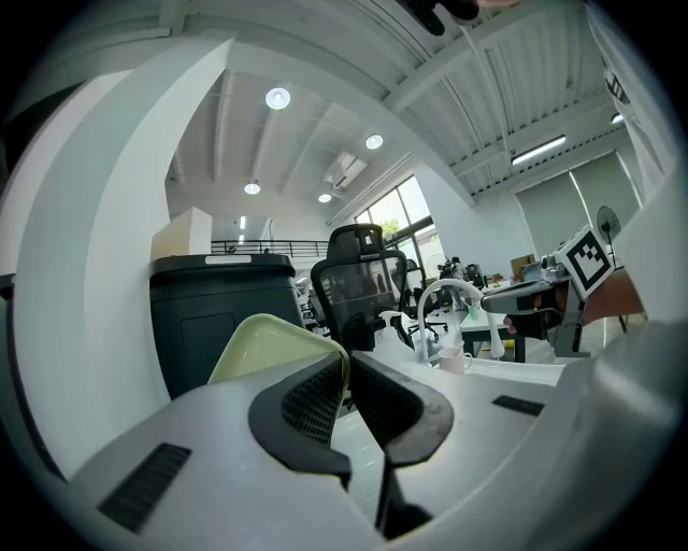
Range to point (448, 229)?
I'd estimate 424.8cm.
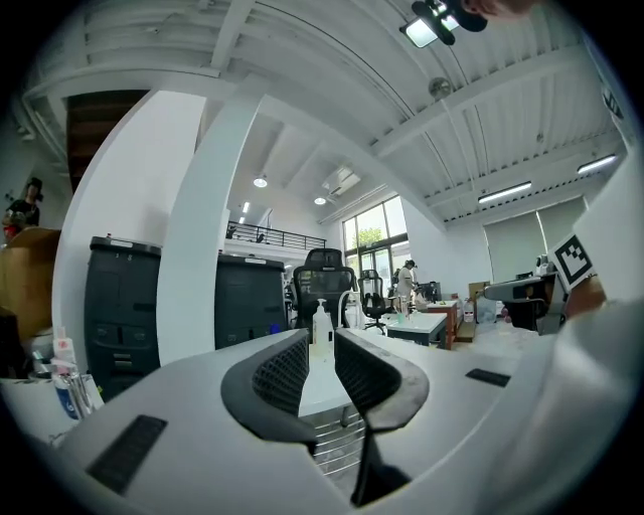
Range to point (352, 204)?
I'd estimate 663.1cm.
